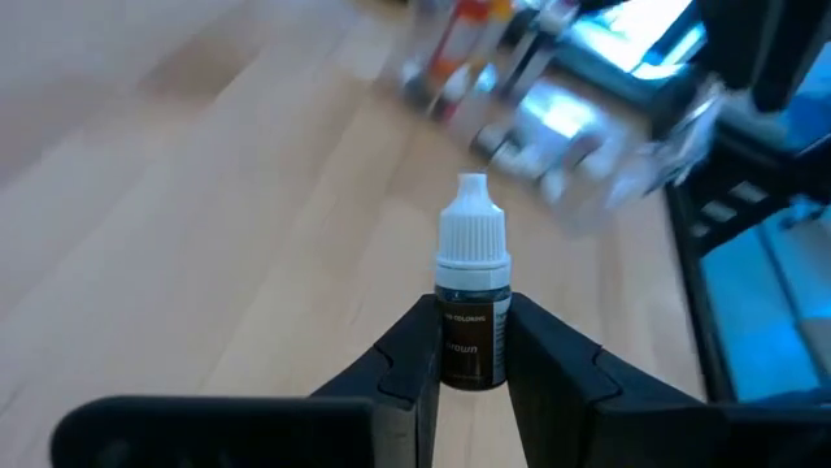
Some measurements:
Q1. Find the true width of the dark food coloring bottle at (x=471, y=259).
A1. 17 millimeters

